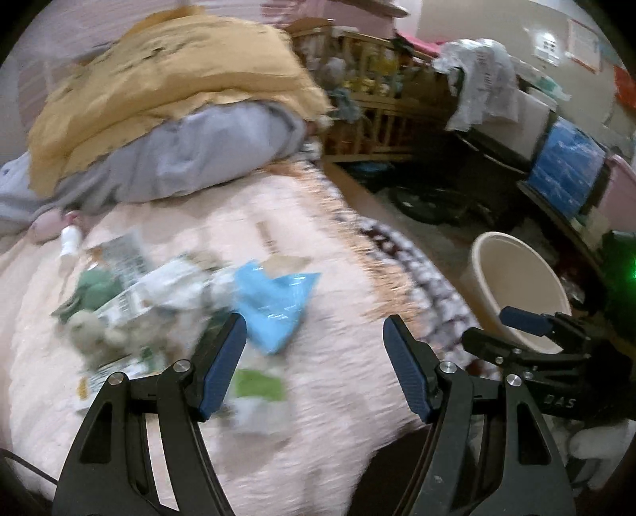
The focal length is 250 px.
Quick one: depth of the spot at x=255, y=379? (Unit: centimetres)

approximately 16.0cm

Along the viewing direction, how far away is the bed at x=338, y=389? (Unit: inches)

approximately 7.3in

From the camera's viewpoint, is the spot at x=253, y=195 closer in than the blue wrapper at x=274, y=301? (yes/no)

no

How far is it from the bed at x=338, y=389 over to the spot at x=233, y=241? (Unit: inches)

approximately 9.1in

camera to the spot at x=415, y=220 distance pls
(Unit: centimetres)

approximately 117.3cm

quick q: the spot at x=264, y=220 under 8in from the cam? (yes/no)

no

